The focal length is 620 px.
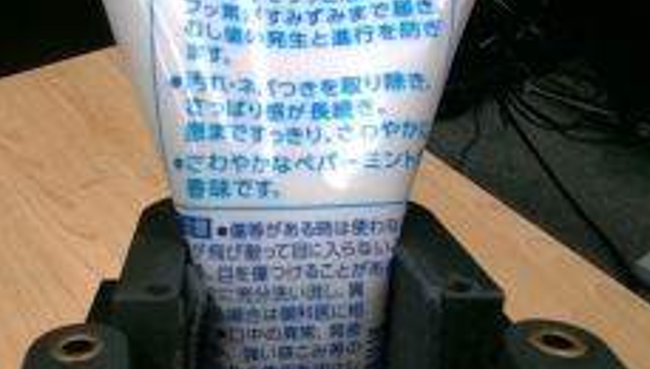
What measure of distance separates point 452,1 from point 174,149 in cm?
3.9

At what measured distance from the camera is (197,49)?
7.5cm

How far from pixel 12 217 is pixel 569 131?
5.558 ft

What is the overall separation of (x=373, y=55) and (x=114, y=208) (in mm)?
342

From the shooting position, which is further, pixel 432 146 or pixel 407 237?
pixel 432 146

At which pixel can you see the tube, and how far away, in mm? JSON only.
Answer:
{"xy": [290, 143], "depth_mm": 78}

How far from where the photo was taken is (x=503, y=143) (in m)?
1.737

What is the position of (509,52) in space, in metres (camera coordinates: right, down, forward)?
(0.509, -0.371, 1.842)

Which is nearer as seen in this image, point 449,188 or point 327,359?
point 327,359

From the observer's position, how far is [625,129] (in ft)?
6.057

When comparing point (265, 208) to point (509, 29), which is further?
point (509, 29)

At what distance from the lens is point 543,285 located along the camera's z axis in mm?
397

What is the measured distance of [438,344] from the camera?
76mm

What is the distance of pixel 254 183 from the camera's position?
7.8 cm

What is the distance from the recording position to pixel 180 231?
3.38 inches

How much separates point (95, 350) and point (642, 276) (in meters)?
1.530

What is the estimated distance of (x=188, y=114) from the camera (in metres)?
0.076

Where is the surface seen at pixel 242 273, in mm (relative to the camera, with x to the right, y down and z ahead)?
(-11, 12, 80)
